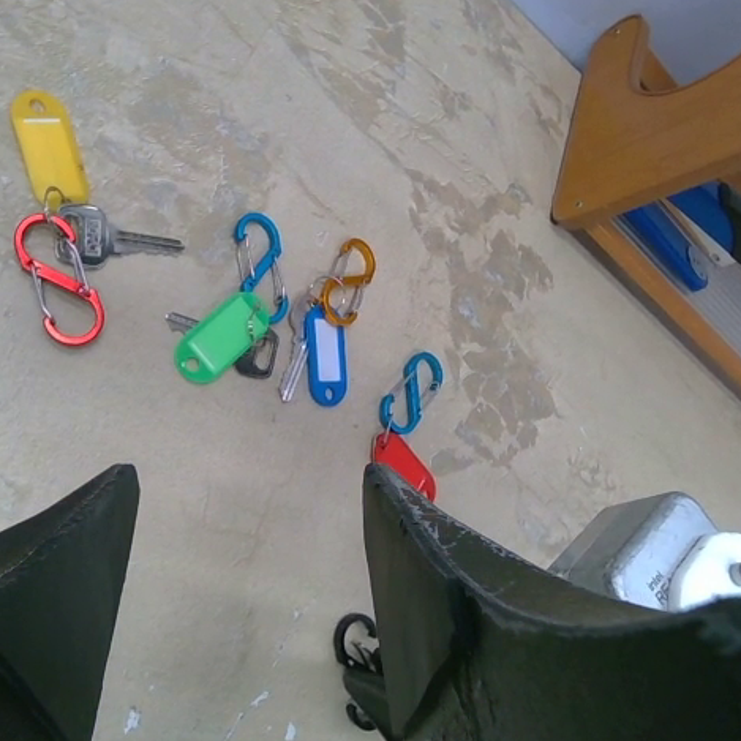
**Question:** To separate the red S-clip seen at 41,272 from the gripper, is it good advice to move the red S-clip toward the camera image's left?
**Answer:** yes

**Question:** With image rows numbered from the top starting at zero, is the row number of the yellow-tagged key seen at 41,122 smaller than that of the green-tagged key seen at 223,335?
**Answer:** yes

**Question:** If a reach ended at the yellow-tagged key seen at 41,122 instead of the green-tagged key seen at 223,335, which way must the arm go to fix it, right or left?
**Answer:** right

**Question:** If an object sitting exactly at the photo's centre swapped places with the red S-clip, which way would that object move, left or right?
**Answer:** left

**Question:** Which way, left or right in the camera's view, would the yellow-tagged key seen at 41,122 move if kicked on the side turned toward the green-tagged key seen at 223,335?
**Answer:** left

